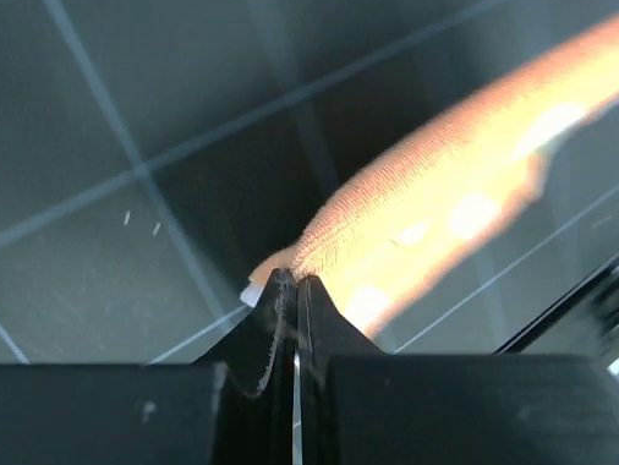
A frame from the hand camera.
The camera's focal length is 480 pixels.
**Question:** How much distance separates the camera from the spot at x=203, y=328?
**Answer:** 30.1 centimeters

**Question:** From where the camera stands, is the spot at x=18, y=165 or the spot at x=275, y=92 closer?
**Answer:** the spot at x=18, y=165

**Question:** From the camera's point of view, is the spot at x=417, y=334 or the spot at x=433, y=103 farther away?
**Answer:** the spot at x=417, y=334

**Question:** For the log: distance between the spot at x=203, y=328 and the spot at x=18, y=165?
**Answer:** 13.8 centimeters

